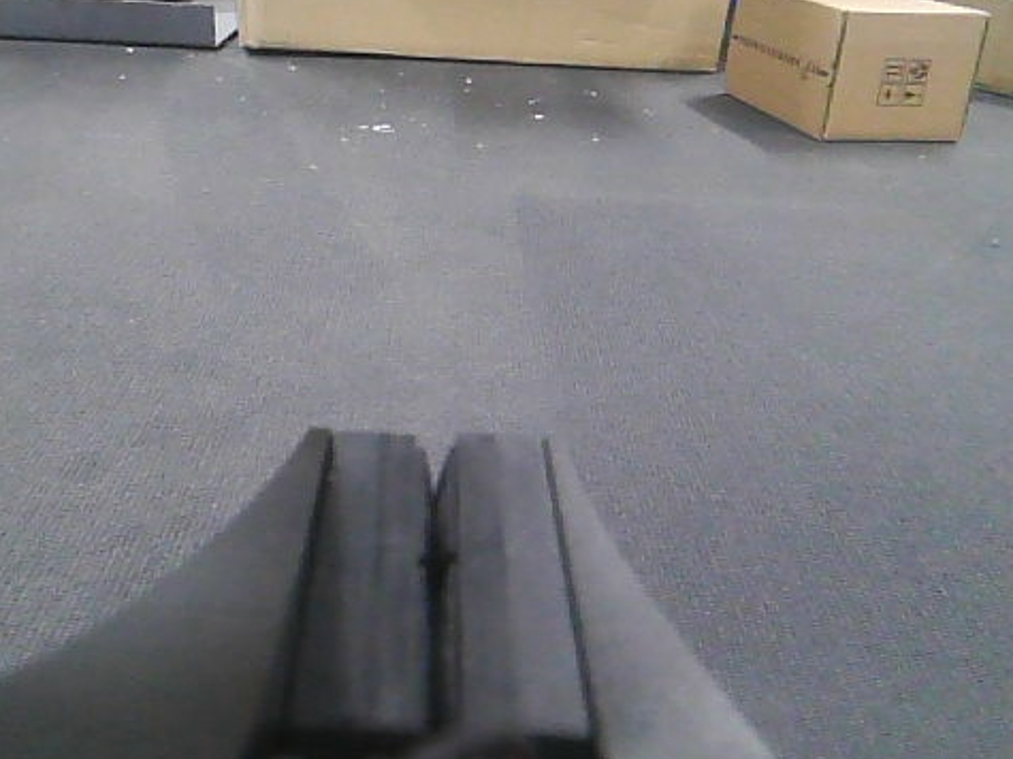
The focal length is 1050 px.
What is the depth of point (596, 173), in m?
0.677
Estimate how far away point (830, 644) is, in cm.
29.2
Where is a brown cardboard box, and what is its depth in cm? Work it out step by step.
Pixel: (843, 60)
Endpoints: (730, 40), (968, 87)
Span in the image = √((968 − 730)² + (87 − 40)²) = 243 px
Real span ≈ 18.9 cm
Depth = focal length × real span ÷ span in the image = 1050 × 18.9 ÷ 243 = 81.7 cm
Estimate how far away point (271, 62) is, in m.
0.907
